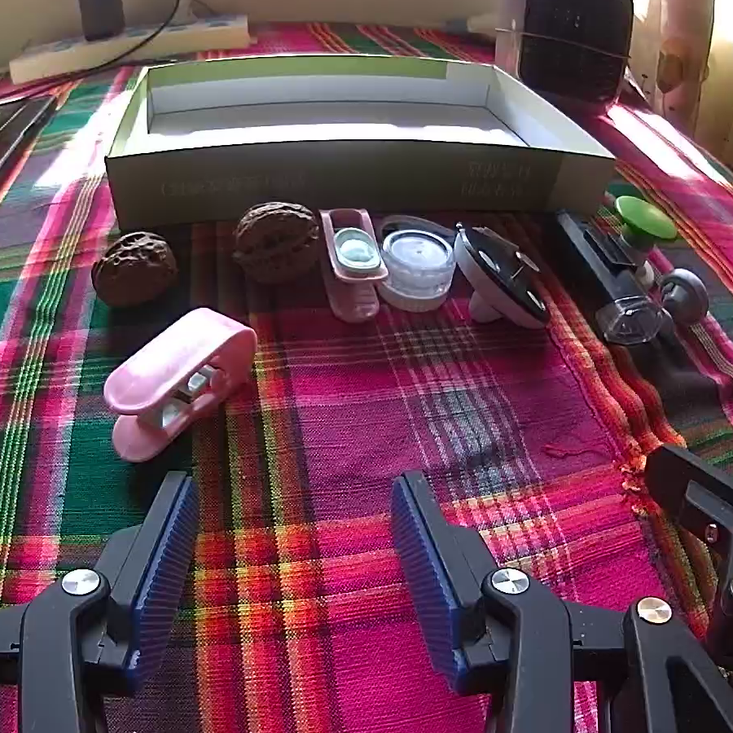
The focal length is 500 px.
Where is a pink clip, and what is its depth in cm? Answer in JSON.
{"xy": [176, 379], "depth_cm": 12.1}
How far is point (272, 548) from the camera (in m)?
0.117
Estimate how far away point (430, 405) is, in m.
0.146
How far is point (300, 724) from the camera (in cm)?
8.7
